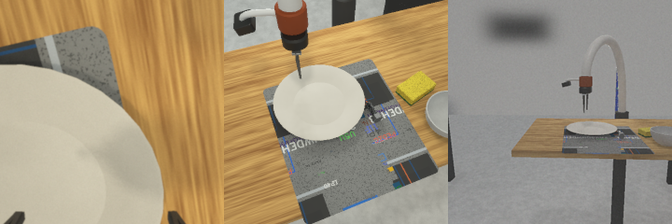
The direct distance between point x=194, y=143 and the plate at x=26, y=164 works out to 15.7cm.
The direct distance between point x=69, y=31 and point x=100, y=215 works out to 17.6cm.
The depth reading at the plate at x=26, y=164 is 23.5cm.
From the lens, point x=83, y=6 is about 19.6cm away.
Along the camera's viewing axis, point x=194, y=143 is 22.8cm out.
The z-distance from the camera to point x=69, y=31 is 20.2cm.
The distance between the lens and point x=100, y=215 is 24.9cm.
